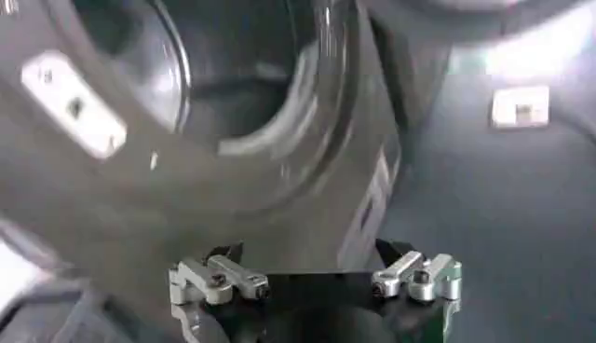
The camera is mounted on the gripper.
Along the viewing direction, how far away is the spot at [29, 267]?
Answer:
The depth of the spot at [29, 267] is 699 millimetres.
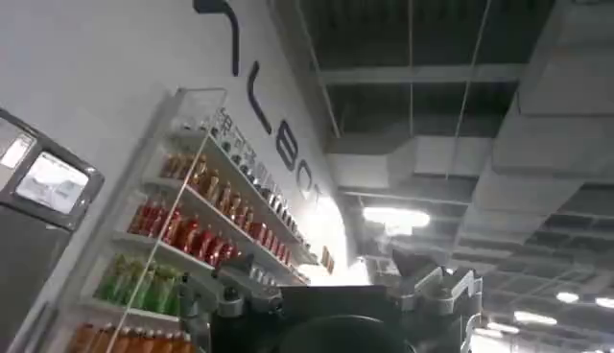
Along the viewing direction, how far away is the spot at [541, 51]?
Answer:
The depth of the spot at [541, 51] is 2922 millimetres.
